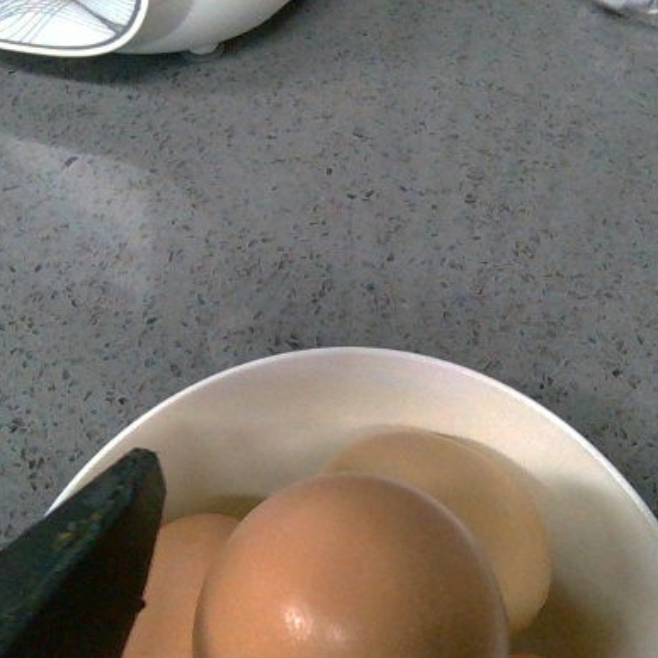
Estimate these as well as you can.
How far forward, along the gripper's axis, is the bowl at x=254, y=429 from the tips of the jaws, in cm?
3.4 cm ahead.
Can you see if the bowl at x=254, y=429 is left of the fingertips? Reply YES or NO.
YES.
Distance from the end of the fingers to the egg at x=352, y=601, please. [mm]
About 29 mm from the egg at x=352, y=601.
